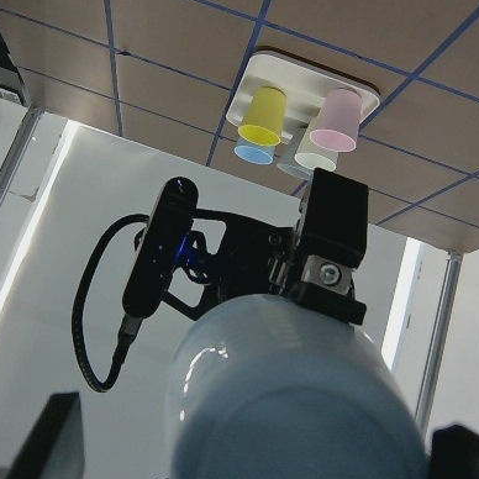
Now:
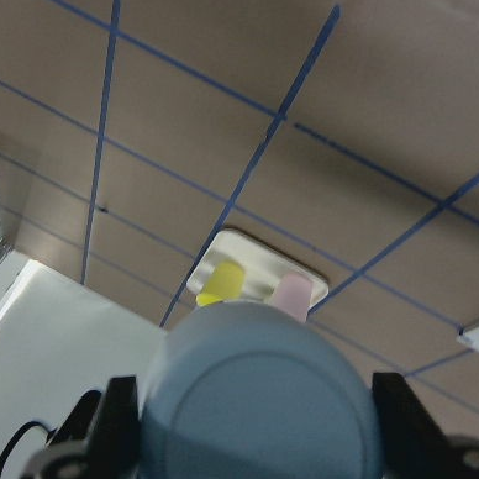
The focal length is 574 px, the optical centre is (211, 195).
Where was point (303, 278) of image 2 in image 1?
[350, 92]
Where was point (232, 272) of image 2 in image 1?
[272, 98]
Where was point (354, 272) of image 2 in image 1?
[408, 75]
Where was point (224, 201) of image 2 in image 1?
[252, 20]
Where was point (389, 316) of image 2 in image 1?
[448, 119]
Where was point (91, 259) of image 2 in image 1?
[125, 108]
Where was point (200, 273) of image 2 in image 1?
[238, 104]
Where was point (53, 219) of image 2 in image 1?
[76, 71]
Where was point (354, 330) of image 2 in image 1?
[410, 139]
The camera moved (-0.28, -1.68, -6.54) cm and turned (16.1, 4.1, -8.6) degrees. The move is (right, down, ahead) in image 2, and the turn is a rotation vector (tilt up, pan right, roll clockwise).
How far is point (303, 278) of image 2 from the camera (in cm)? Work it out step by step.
In image 1: (350, 92)
Lens distortion: small
Corrected for the turn = (350, 92) rotated by (-16.1, -4.1, 8.6) degrees = (308, 273)
Parallax in x = 308 − 303 = 5 px, too small to triangulate
Estimated depth ≈ 100.3 cm
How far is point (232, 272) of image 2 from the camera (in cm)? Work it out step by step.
In image 1: (272, 98)
Lens distortion: small
Corrected for the turn = (272, 98) rotated by (-16.1, -4.1, 8.6) degrees = (232, 267)
Parallax in y = 267 − 272 = -5 px, too small to triangulate
Estimated depth ≈ 107.4 cm
